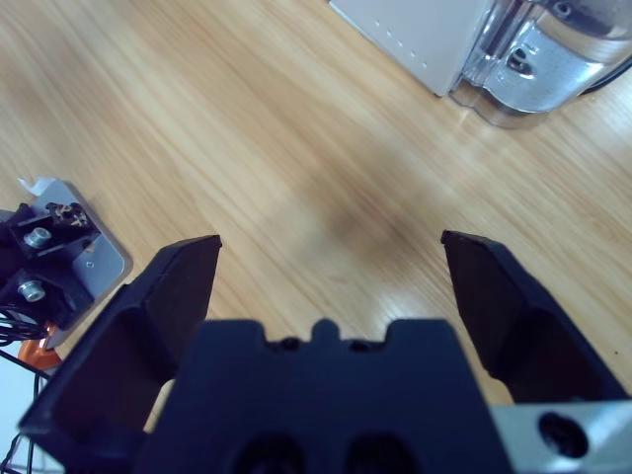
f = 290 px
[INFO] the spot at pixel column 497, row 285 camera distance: 85 mm.
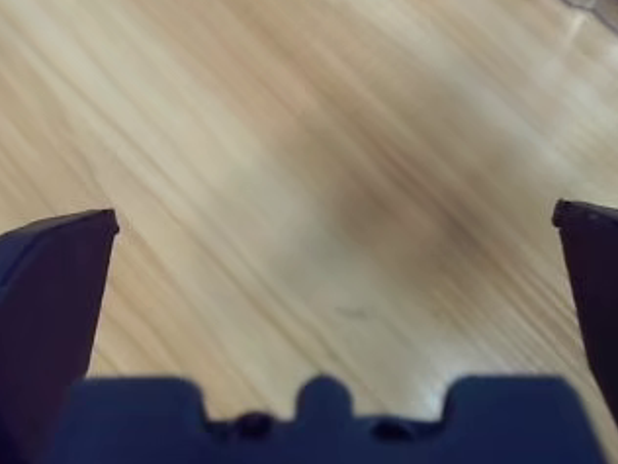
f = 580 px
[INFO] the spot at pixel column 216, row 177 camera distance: 259 mm.
